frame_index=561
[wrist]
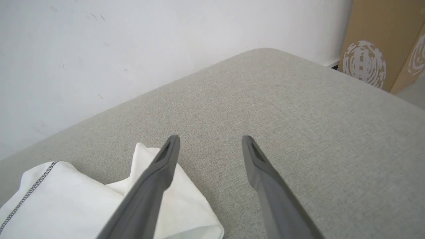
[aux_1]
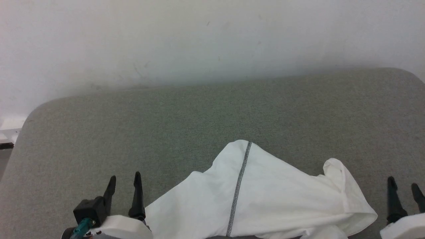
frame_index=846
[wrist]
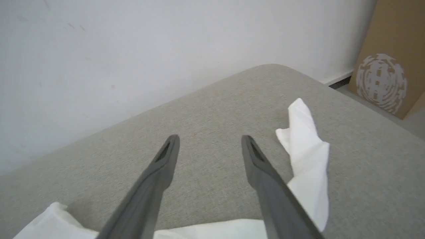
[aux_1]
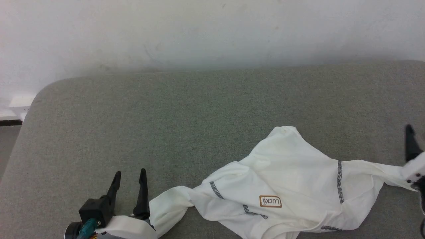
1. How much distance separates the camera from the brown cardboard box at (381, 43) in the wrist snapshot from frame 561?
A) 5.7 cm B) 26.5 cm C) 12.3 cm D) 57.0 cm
D) 57.0 cm
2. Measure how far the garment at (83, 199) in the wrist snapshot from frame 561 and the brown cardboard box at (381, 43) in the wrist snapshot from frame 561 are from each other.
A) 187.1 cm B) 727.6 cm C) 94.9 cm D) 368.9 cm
C) 94.9 cm
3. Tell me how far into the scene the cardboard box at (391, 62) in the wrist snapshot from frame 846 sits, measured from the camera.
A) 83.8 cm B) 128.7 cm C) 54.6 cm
C) 54.6 cm
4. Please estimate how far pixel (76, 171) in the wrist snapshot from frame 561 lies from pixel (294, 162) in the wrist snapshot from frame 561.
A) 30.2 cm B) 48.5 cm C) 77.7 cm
A) 30.2 cm
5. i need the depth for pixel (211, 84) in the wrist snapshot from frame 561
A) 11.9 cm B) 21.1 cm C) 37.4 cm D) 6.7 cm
C) 37.4 cm
